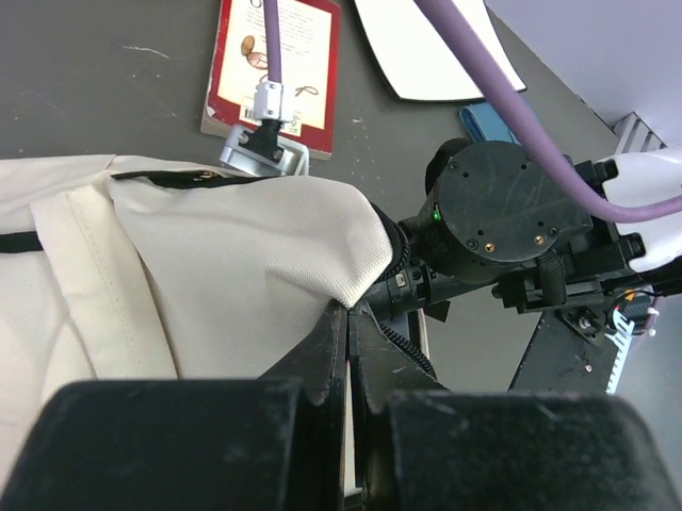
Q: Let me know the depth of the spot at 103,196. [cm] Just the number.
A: 31.3
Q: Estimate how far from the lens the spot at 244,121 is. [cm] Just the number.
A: 39.2
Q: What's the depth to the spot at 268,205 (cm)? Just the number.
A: 18.9
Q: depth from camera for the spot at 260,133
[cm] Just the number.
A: 22.4
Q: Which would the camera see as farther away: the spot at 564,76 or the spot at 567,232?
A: spot at 564,76
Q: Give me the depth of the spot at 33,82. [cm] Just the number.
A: 35.0
